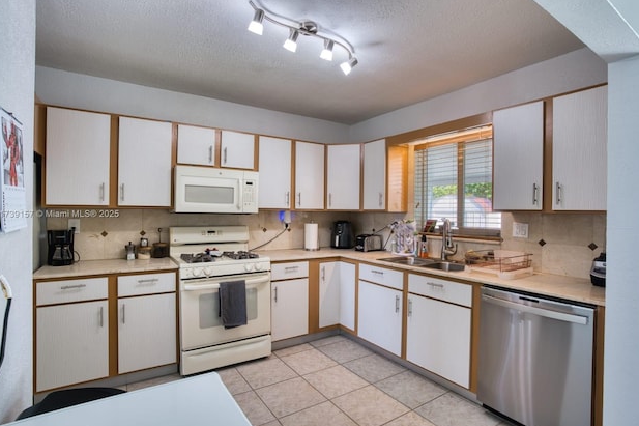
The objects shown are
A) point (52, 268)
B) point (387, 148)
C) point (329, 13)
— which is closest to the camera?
point (329, 13)

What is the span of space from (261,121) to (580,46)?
110 inches

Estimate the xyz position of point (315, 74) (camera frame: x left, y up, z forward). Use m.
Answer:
(0.04, 1.15, 2.78)

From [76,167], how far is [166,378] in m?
1.77

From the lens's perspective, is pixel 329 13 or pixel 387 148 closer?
pixel 329 13

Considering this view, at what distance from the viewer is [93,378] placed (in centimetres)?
238

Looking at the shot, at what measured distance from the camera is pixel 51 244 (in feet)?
8.29

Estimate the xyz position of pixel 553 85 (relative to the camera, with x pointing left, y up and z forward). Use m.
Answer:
(-1.71, 0.93, 2.46)

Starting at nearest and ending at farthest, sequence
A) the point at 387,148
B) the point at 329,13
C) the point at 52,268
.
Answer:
the point at 329,13 → the point at 52,268 → the point at 387,148

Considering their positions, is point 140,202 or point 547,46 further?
point 140,202

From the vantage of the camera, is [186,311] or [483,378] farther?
[186,311]

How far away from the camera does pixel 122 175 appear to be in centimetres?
273

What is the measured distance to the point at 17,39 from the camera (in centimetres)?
109

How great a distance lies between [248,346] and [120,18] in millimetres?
2542

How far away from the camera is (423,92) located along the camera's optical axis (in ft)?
10.4

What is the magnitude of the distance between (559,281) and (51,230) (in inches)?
145

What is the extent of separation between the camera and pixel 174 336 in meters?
2.65

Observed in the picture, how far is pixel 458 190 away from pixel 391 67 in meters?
1.30

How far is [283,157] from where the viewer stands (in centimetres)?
350

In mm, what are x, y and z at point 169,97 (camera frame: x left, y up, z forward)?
(1422, 1087, 3176)

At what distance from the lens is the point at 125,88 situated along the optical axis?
9.75 feet

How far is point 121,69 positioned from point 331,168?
2.14m

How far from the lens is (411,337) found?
2724 millimetres
